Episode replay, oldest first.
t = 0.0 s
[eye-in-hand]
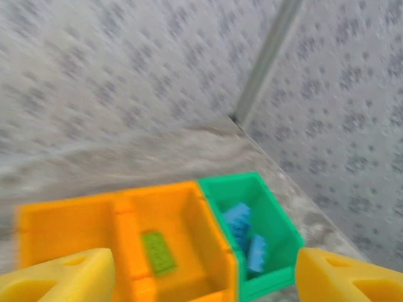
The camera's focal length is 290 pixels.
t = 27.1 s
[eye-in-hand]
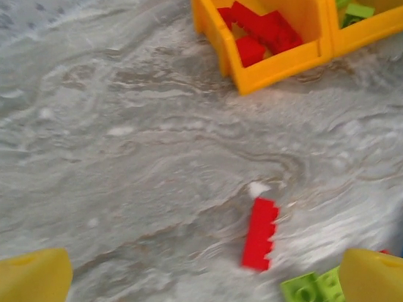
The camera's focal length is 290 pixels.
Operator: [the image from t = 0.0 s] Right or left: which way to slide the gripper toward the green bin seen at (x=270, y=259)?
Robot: right
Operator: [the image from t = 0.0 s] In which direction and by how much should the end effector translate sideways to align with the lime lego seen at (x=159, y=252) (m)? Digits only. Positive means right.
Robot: -0.065
